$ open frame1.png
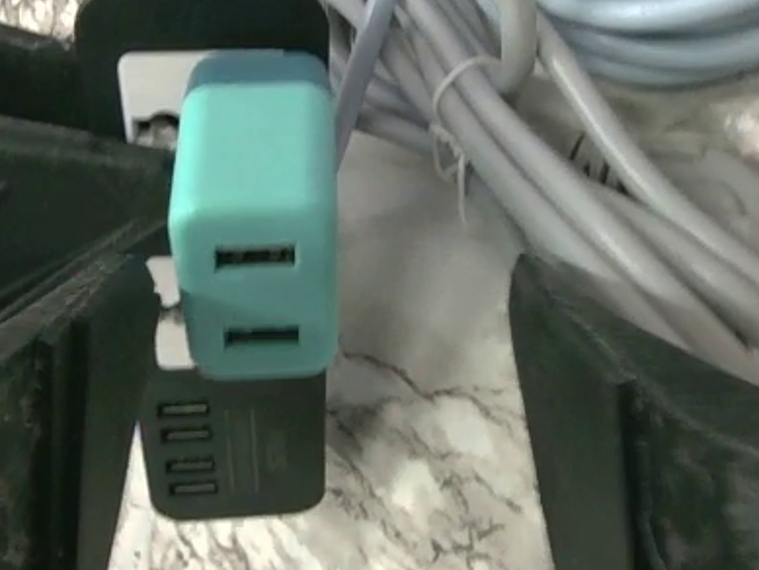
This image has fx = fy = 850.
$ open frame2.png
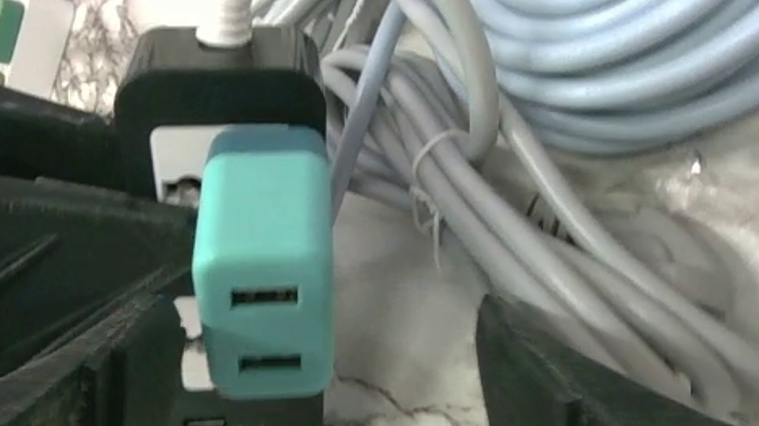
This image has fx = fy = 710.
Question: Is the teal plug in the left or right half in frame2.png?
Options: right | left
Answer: left

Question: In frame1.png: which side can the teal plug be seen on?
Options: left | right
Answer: left

